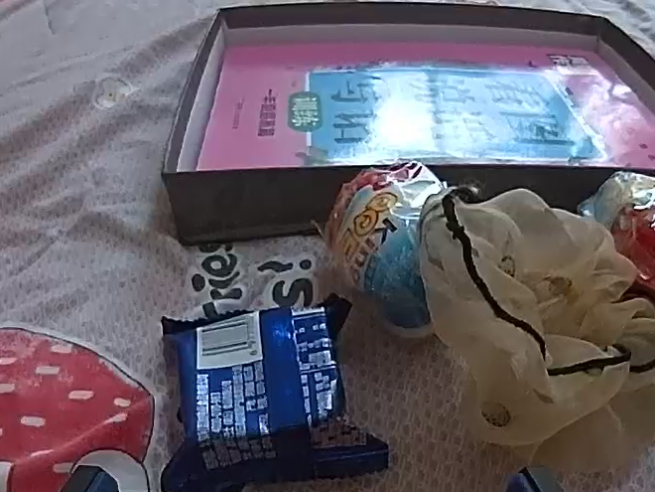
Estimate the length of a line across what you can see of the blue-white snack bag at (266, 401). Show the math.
Real size ≈ 5.7 cm
Edges: (255, 311), (276, 482)
Apparent size = √((276 - 255)² + (482 - 311)²) = 172 px
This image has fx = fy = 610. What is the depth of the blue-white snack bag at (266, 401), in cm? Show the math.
Distance = focal length · real size / apparent size = 610 · 5.7 / 172 = 20.2 cm
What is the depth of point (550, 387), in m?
0.151
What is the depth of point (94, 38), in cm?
43.6
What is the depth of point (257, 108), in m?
0.351
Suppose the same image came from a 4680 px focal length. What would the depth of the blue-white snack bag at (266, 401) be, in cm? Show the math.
Distance = focal length · real size / apparent size = 4680 · 5.7 / 172 = 155.1 cm
